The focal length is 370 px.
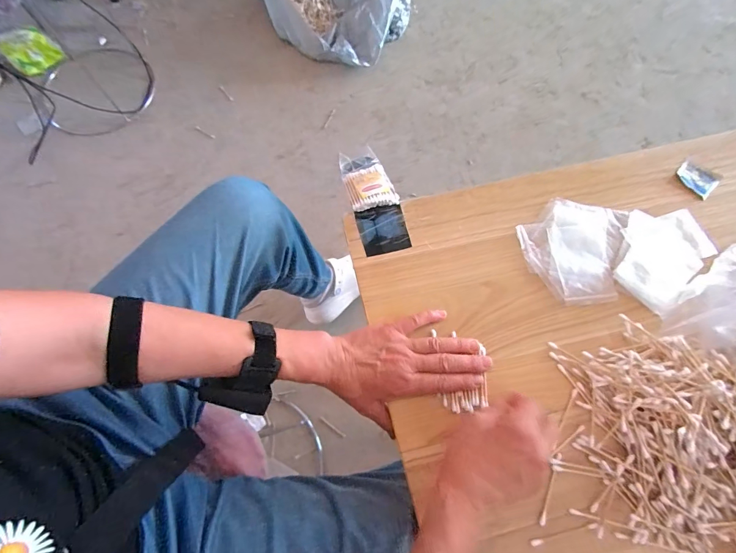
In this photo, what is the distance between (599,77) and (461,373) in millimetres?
1326

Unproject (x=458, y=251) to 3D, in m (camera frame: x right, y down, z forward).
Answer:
(0.116, -0.032, 0.468)

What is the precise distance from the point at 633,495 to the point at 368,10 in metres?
1.371

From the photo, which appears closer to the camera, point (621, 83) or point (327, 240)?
point (327, 240)

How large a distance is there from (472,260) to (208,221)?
0.330 metres

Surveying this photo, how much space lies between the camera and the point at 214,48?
4.159 feet

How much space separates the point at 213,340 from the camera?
31.9 cm

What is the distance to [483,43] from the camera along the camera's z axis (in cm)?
127.4

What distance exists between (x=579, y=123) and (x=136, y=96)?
1.401 metres

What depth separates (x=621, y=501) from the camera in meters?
0.366

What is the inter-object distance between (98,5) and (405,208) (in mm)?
1418

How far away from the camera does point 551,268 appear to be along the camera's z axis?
0.454 meters

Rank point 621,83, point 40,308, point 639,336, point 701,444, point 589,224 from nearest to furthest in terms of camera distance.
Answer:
1. point 40,308
2. point 701,444
3. point 639,336
4. point 589,224
5. point 621,83

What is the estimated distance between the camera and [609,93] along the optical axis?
121.4 centimetres

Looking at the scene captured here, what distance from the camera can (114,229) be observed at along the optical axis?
41.05 inches

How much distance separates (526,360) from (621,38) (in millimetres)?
1461

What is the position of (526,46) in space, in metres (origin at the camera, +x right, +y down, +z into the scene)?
(0.539, -0.782, 1.242)

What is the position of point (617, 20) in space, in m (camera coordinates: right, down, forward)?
(0.898, -0.920, 1.314)

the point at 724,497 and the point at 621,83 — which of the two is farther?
the point at 621,83

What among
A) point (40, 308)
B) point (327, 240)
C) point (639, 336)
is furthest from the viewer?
point (327, 240)

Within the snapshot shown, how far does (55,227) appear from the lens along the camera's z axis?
105.7 cm

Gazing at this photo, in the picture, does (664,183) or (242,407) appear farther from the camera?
(664,183)

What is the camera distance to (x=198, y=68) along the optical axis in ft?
4.085
